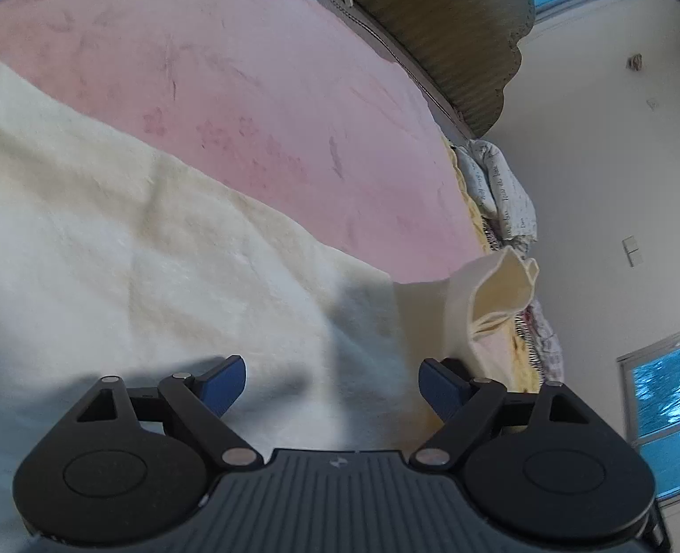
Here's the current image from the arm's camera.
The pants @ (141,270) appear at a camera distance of 13.3 centimetres.
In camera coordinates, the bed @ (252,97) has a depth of 25.1 centimetres.
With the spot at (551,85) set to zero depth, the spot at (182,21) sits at -137.2 centimetres.
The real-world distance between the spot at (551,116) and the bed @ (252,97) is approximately 226.7 centimetres.
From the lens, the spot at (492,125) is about 193.5 centimetres away.
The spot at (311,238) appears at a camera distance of 22.2 centimetres.
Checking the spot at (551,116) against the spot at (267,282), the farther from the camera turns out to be the spot at (551,116).
